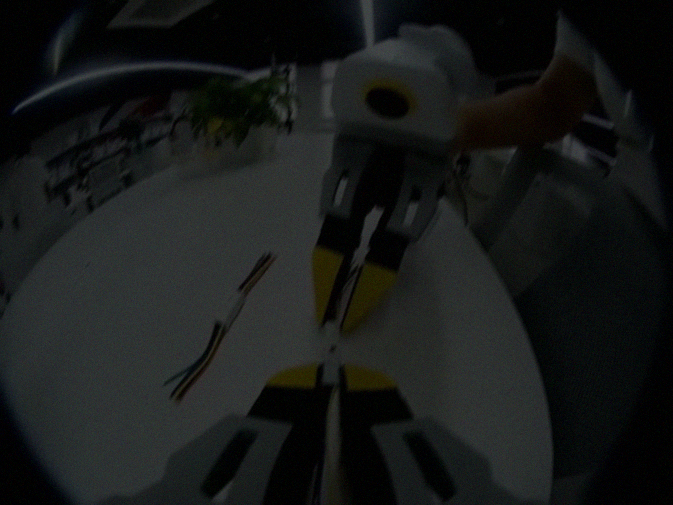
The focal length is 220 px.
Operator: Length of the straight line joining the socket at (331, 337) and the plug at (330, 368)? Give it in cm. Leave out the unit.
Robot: 2.3
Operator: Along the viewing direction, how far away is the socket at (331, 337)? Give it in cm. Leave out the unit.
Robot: 13.8
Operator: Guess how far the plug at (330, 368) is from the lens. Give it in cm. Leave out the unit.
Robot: 12.1
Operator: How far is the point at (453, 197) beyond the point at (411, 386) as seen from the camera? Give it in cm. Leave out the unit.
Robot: 267.6
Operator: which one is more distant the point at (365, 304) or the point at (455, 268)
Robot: point at (455, 268)
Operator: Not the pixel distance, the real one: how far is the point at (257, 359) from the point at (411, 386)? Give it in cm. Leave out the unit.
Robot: 10.0
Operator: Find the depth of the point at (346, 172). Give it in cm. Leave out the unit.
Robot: 14.1
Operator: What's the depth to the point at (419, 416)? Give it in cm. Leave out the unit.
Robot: 9.8
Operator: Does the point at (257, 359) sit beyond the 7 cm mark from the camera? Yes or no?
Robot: Yes.
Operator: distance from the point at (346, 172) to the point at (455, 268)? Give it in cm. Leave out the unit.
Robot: 15.5
